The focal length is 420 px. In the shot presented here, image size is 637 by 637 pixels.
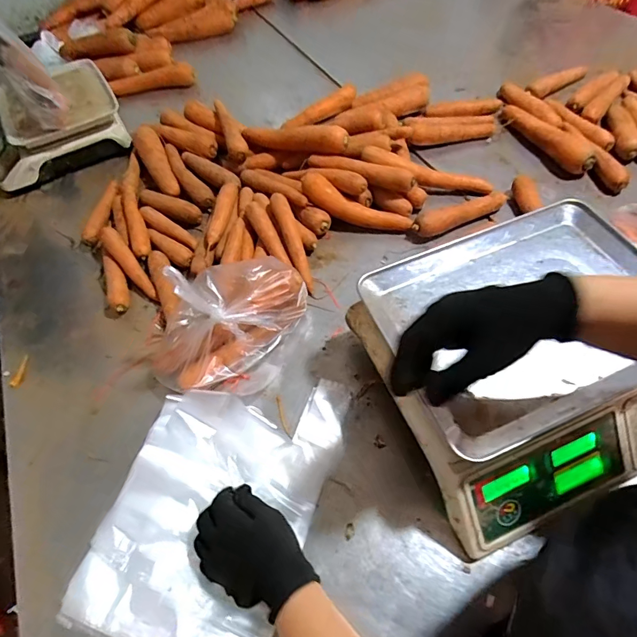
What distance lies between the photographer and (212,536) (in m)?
0.43

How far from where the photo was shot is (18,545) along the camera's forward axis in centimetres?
48.4

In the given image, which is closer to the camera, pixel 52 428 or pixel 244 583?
pixel 244 583

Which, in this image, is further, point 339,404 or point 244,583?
point 339,404

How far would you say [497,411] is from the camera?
41.7 centimetres

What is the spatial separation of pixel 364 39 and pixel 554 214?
0.97m

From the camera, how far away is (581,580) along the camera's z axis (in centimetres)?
24.7

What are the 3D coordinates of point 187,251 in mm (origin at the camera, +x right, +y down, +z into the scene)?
(-216, -111, 693)

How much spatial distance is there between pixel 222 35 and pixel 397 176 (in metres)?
0.91

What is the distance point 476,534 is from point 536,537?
68mm

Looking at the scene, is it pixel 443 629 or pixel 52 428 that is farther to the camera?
pixel 52 428

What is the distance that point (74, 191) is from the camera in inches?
33.96

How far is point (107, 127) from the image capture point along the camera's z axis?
860 millimetres

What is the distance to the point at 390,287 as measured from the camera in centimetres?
50.0

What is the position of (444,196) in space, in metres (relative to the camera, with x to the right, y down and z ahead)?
(0.231, -0.224, 0.770)

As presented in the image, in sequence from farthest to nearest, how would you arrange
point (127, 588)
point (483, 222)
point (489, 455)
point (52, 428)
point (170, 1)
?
point (170, 1) → point (483, 222) → point (52, 428) → point (127, 588) → point (489, 455)

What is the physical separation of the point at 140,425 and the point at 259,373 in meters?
0.17

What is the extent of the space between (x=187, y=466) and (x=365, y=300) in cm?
29.2

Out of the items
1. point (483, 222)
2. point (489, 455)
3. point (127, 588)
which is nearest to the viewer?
point (489, 455)

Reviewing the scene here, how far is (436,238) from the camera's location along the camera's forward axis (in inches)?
27.35

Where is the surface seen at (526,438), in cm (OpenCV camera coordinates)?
(19.3, 11.2, 39.1)

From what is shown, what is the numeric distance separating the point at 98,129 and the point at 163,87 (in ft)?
0.92

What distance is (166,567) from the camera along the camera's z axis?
1.456ft
